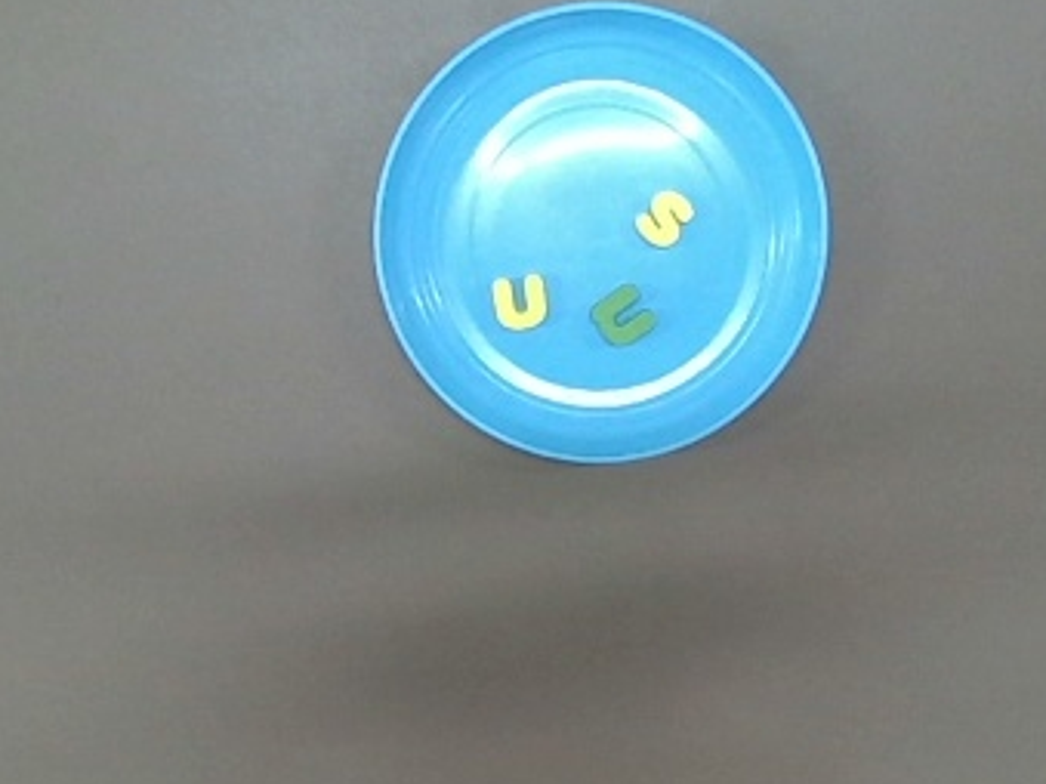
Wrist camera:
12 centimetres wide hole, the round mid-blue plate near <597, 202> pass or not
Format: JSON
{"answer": false}
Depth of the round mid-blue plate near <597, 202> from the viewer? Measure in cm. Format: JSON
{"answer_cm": 53.4}
